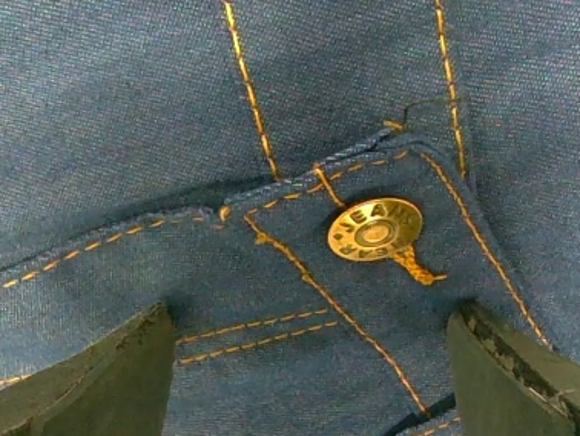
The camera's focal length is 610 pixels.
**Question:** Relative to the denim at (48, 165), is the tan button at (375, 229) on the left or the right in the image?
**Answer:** right

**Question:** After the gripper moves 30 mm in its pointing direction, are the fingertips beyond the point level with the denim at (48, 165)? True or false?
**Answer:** true

